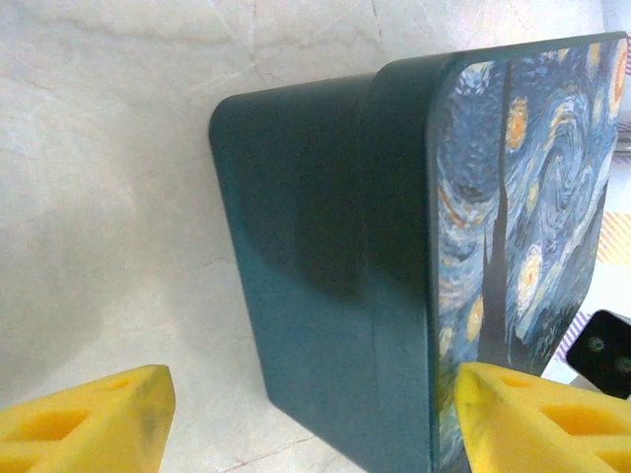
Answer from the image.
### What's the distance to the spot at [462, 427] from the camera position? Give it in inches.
Roughly 3.5 inches from the viewpoint.

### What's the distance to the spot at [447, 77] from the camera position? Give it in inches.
Roughly 2.5 inches from the viewpoint.

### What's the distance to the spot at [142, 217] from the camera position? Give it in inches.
Roughly 4.2 inches from the viewpoint.

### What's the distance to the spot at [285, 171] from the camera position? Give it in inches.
Roughly 3.7 inches from the viewpoint.

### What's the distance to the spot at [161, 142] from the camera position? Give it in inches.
Roughly 4.2 inches from the viewpoint.

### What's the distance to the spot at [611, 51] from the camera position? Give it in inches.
Roughly 5.5 inches from the viewpoint.

